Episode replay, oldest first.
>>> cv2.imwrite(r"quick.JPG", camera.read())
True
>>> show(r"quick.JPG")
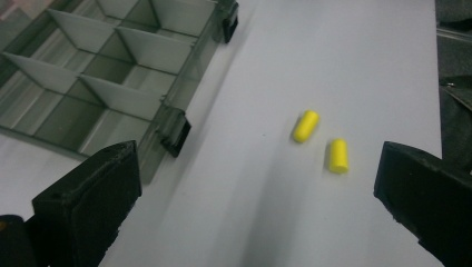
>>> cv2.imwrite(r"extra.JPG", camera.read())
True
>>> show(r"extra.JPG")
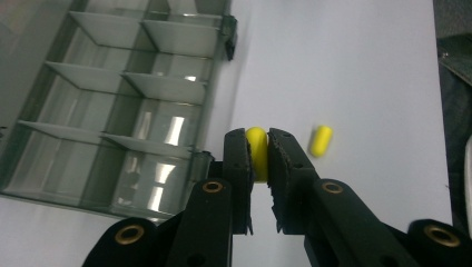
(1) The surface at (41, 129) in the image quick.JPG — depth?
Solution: Approx. 5.7 in.
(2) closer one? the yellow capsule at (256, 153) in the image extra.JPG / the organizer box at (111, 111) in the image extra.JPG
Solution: The yellow capsule.
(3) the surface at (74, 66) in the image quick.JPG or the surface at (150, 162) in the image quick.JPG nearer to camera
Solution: The surface at (150, 162) in the image quick.JPG.
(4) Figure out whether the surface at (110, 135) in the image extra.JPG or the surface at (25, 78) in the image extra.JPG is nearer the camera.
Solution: The surface at (110, 135) in the image extra.JPG.
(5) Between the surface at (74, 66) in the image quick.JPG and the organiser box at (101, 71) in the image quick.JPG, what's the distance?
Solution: Approx. 2.5 in.
